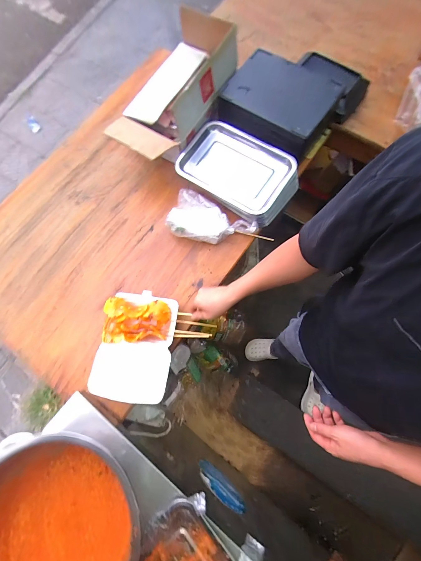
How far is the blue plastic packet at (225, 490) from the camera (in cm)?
82.9
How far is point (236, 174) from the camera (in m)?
0.683
